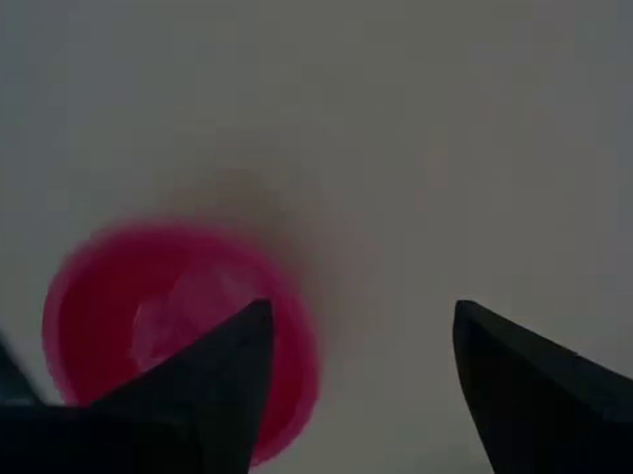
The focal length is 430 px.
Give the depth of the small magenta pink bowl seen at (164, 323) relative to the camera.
Roughly 23.7 cm.

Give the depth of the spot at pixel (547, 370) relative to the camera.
Roughly 6.7 cm.

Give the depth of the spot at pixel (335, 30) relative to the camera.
Roughly 18.9 cm.

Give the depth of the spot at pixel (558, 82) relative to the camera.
Roughly 18.3 cm.

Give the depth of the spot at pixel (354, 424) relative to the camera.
Roughly 25.1 cm.

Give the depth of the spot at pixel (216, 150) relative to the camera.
Roughly 21.3 cm.

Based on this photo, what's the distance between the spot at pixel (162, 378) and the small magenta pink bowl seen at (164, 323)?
Roughly 18.6 cm.

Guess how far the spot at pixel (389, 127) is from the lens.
Roughly 19.9 cm.

